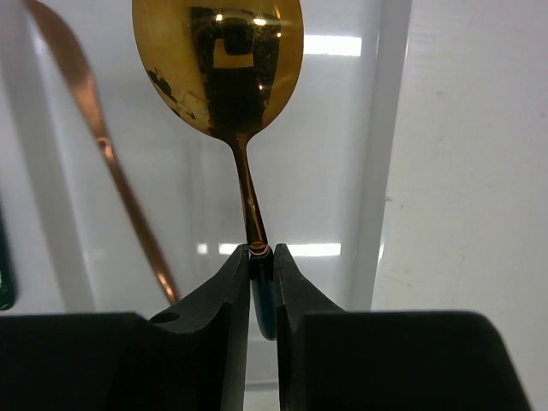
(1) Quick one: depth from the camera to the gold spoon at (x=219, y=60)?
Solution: I'd estimate 3.9 in.
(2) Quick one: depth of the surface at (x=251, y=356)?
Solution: I'd estimate 10.3 in.
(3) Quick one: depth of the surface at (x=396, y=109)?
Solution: I'd estimate 7.8 in.
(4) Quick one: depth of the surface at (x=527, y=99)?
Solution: I'd estimate 8.0 in.
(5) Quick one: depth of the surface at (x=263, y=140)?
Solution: I'd estimate 7.8 in.
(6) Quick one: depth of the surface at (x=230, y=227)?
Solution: I'd estimate 8.5 in.
